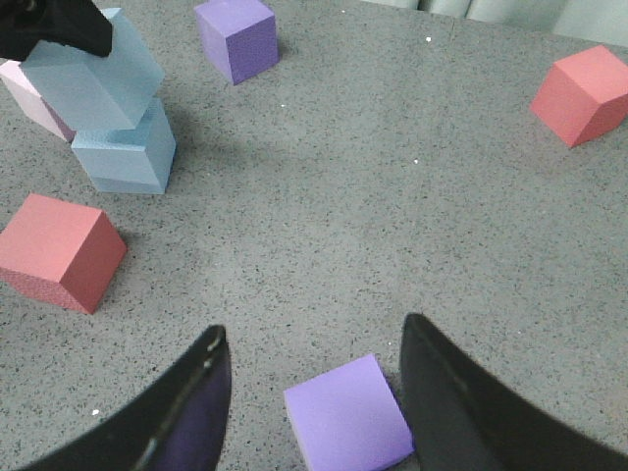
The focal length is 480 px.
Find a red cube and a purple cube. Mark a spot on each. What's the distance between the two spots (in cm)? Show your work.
Red cube: pixel (62, 249), depth ≈ 34.3 cm
Purple cube: pixel (349, 427), depth ≈ 28.3 cm
Gap in the image plane ≈ 22.2 cm
Depth gap = 34.3 − 28.3 = 6.0 cm
Total distance = √(gap in the image plane² + depth gap²) = √(22.2² + 6.0²) = 23.0 cm
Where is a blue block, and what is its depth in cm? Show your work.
Pixel: (94, 92)
Opposite edges: (55, 109), (142, 42)
Apparent span = √((142 − 55)² + (109 − 42)²) = 110 px
Physical span ≈ 7.9 cm
Distance from the camera = focal length × physical span ÷ apparent span = 480 × 7.9 ÷ 110 = 34.5 cm
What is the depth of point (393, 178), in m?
0.46
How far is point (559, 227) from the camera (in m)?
0.43
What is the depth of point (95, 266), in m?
0.37
